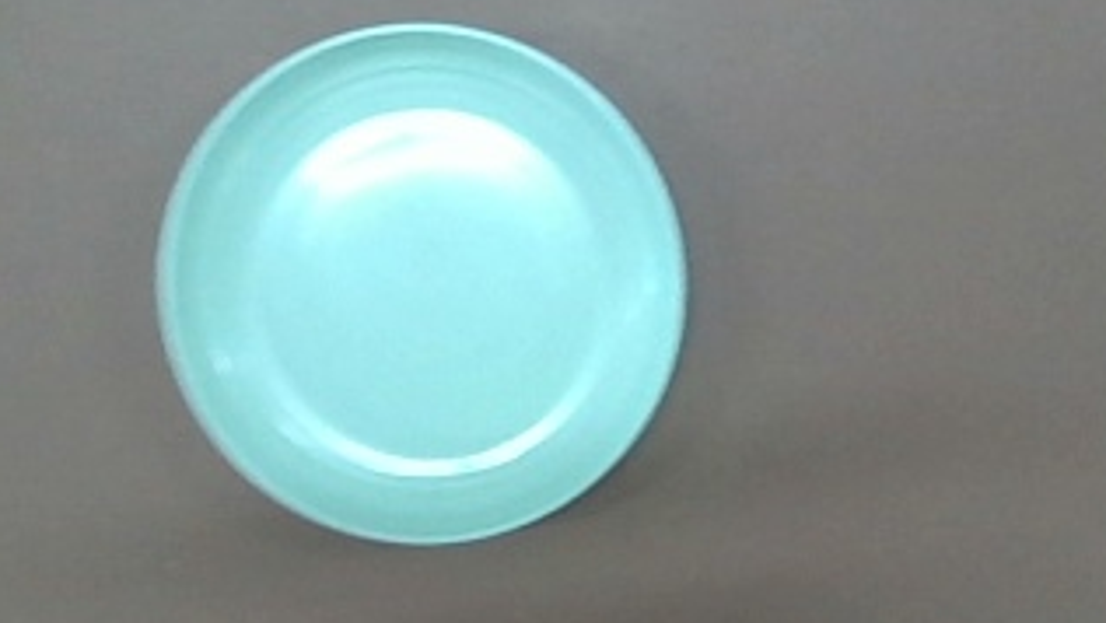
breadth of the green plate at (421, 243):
7.8 in
